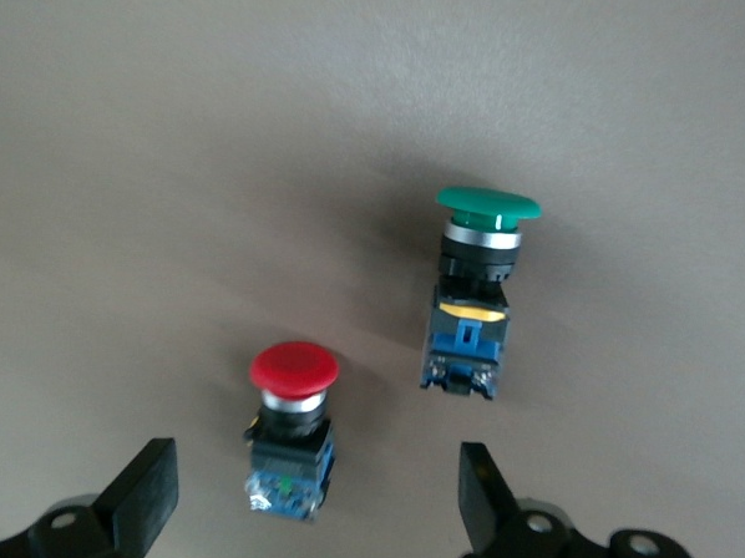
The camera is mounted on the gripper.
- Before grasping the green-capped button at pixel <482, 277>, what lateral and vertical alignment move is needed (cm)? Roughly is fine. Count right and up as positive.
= (6, 6)
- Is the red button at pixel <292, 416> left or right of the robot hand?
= left
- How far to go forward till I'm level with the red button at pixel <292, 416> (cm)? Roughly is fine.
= 5
